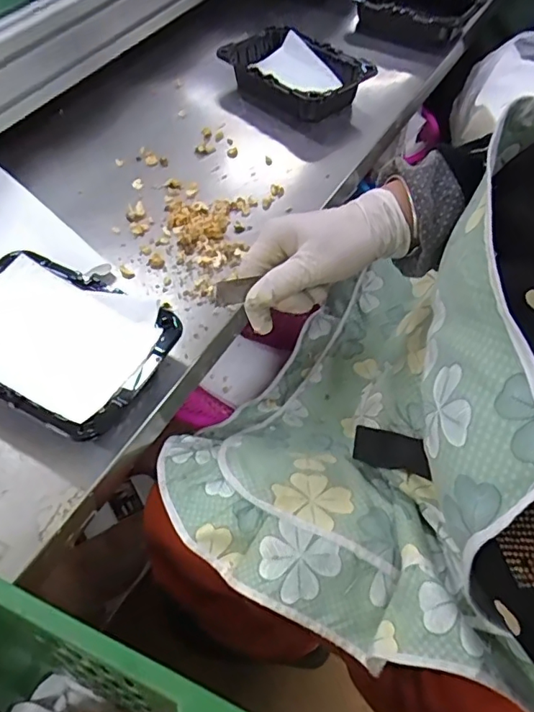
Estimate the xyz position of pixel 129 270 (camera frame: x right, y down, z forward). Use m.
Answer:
(-0.135, -0.084, 0.514)

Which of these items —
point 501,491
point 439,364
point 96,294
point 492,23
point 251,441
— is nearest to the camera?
point 501,491

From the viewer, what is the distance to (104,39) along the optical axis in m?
0.684

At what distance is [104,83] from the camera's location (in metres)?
0.711

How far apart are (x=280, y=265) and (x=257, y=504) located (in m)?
0.189

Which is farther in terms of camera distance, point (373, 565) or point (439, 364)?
point (373, 565)

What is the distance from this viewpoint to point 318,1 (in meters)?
0.884

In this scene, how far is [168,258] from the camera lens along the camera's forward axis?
0.521 m

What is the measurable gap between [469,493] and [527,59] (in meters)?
0.963

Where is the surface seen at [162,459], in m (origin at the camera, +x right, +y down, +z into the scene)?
(-0.090, 0.089, 0.450)

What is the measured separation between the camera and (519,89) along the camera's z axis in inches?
36.25

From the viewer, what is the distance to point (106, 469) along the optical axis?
1.302 feet

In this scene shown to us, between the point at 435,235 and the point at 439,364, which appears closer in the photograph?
the point at 439,364

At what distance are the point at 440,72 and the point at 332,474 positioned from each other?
2.160 feet

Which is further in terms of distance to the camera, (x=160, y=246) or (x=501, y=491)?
(x=160, y=246)

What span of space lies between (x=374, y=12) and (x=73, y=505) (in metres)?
0.817

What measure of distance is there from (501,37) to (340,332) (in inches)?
27.86

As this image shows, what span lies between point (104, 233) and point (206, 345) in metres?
0.185

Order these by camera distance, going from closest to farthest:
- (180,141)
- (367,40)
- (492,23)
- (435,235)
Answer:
1. (435,235)
2. (180,141)
3. (367,40)
4. (492,23)

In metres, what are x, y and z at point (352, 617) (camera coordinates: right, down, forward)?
(0.064, 0.195, 0.392)

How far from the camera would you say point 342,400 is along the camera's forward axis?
0.623 metres

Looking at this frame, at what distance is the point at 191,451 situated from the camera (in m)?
0.457

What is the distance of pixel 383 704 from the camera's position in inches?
15.89
